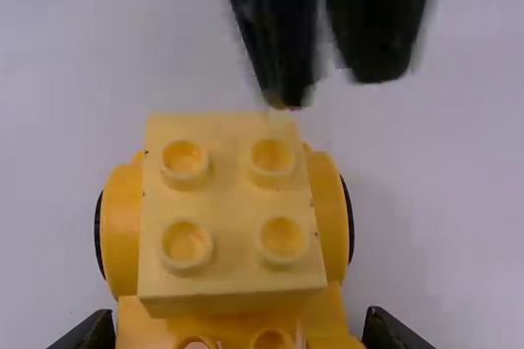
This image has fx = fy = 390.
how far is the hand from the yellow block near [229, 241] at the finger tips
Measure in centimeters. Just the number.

3.3

